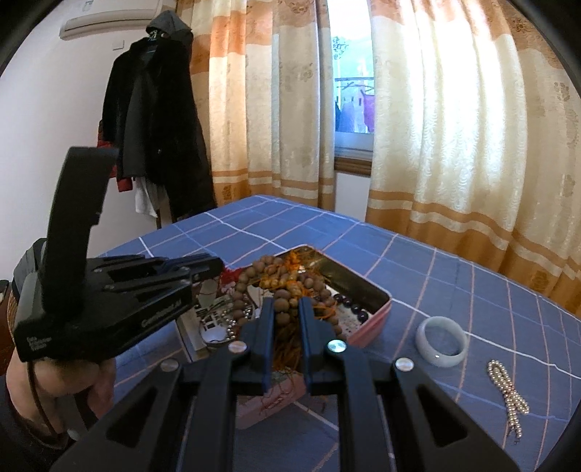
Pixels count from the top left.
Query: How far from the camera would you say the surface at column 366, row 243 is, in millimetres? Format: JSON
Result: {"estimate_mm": 396}
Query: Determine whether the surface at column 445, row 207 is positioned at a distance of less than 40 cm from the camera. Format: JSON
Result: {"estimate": false}
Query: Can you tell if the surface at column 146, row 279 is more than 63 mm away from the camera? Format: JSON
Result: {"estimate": true}
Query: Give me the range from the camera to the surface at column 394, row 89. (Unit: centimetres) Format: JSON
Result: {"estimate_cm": 51.4}
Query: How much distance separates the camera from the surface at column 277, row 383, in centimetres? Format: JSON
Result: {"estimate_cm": 13.2}
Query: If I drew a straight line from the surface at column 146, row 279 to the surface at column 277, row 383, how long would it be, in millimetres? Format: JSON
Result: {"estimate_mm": 111}
